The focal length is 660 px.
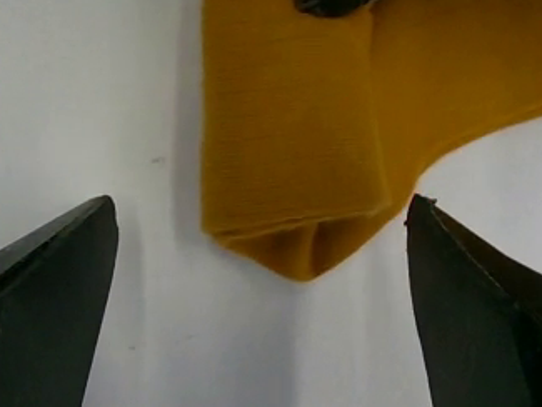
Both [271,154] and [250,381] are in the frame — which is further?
[250,381]

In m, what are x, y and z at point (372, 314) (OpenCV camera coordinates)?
(0.033, 0.035, 0.216)

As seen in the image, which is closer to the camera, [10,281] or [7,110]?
[10,281]

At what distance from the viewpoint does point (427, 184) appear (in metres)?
0.210

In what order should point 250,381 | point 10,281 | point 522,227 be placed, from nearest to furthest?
point 10,281, point 250,381, point 522,227

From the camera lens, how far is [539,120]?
0.718 feet

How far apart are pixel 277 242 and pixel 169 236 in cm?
3.0

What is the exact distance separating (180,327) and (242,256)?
0.029 meters

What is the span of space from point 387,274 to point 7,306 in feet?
0.462

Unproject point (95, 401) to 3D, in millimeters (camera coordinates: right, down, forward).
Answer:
(-49, 55, 193)

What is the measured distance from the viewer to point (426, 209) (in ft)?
0.453

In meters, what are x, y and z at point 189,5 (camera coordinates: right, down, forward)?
(-0.022, -0.053, 0.171)

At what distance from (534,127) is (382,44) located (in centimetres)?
6.8

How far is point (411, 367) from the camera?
227mm

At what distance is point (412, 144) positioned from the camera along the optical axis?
19.8cm

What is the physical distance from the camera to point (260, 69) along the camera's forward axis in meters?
0.157

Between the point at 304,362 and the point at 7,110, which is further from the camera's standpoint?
the point at 304,362

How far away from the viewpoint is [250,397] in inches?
8.24

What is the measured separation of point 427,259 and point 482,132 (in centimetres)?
9.2

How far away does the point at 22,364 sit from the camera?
10.1 centimetres

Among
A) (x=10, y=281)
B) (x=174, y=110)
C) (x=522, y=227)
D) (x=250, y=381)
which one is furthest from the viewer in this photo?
(x=522, y=227)

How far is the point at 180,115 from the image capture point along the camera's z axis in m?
0.178
